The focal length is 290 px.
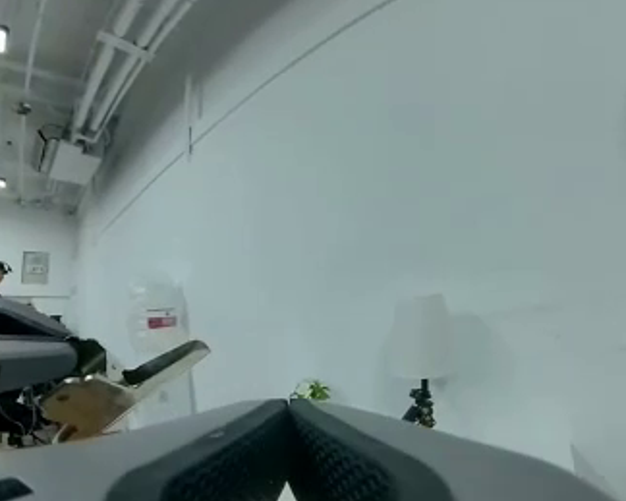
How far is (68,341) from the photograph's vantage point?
0.161 m

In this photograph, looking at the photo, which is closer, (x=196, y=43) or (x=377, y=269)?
(x=377, y=269)

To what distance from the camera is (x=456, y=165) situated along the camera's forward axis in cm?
75.8

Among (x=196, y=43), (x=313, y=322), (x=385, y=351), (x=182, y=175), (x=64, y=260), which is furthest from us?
(x=64, y=260)

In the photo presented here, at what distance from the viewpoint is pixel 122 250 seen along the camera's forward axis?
105.13 inches

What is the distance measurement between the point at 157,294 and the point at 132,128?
102.31 inches

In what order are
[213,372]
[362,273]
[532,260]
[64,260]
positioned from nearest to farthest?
1. [532,260]
2. [362,273]
3. [213,372]
4. [64,260]

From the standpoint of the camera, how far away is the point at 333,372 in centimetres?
93.8

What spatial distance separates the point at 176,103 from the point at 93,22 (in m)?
1.680

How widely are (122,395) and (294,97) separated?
1.331 meters

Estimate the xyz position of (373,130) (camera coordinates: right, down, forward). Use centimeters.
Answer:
(21.0, -40.8, 94.7)

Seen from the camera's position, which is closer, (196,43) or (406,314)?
(406,314)

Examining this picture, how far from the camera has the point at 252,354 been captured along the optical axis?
121.0cm

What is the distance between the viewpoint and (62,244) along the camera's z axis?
5.299 metres

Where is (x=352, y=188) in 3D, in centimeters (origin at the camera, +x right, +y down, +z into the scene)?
(13.6, -21.1, 97.8)

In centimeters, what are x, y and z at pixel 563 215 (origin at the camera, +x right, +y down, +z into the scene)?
(59.2, -8.2, 57.4)

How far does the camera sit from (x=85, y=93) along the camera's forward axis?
6.975ft

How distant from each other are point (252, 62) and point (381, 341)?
1.631 m

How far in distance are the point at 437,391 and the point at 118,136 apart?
14.994 feet

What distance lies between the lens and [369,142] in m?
0.953

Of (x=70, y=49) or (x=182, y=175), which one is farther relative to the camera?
(x=70, y=49)

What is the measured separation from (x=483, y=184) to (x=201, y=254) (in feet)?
4.644

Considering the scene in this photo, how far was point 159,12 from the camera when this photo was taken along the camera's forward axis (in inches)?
58.62
